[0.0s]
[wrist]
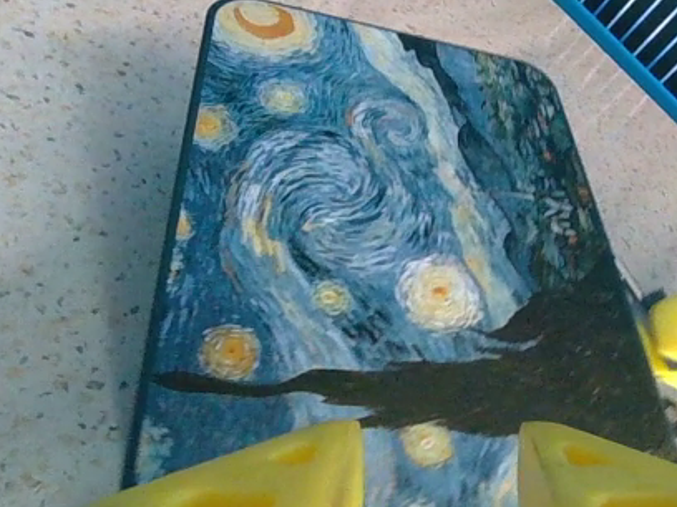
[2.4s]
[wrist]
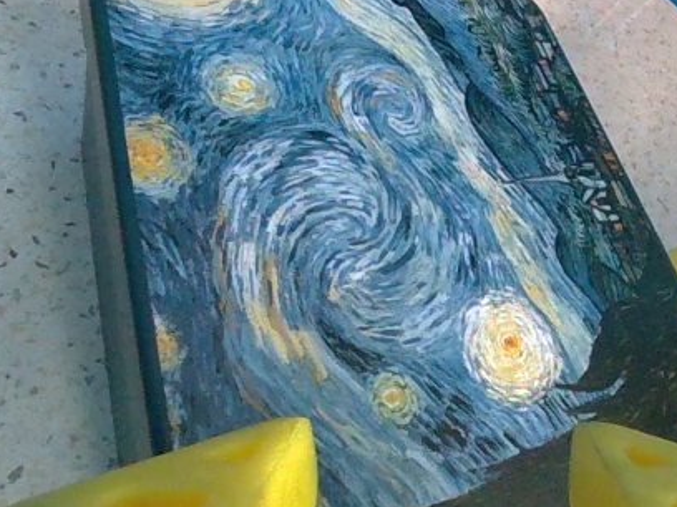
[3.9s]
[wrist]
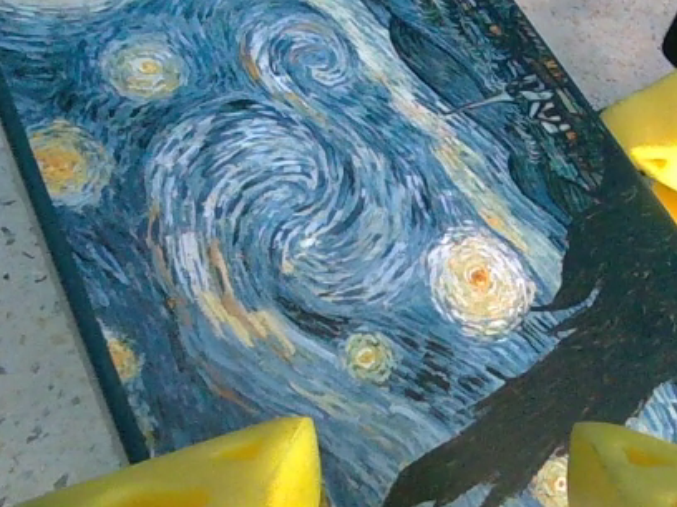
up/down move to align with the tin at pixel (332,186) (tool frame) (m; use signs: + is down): -0.020
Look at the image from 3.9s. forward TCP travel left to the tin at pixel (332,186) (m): 0.049
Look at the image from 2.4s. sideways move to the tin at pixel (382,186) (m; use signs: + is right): -0.013
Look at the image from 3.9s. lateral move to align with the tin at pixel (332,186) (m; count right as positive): -0.022
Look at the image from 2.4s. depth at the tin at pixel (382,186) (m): 0.139
